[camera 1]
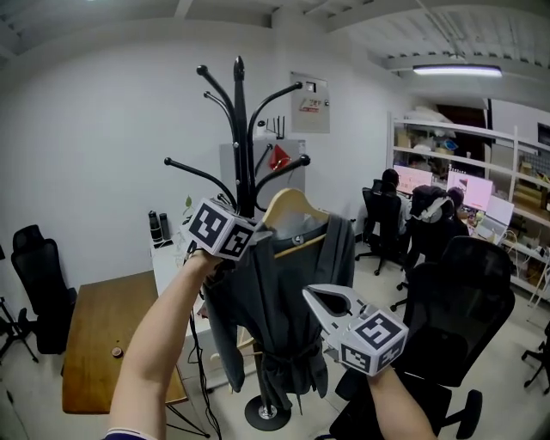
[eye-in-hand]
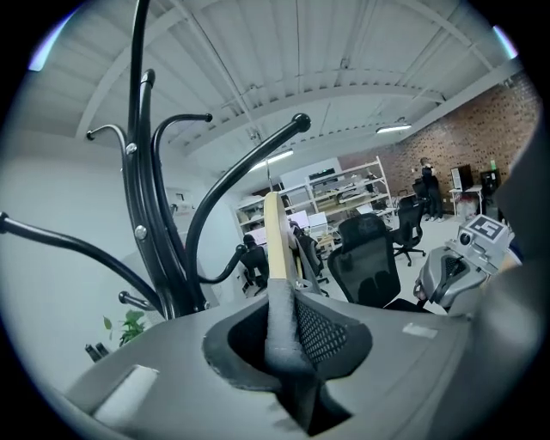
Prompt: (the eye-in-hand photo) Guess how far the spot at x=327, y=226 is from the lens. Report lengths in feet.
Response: 7.4 ft

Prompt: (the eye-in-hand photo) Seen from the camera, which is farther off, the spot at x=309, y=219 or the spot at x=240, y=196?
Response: the spot at x=240, y=196

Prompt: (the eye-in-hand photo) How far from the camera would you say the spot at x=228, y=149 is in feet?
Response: 7.3 ft

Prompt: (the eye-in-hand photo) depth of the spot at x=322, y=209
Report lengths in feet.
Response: 9.3 ft

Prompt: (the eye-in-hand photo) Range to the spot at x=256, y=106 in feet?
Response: 4.5 ft

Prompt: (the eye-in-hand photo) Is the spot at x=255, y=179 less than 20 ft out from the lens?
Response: yes

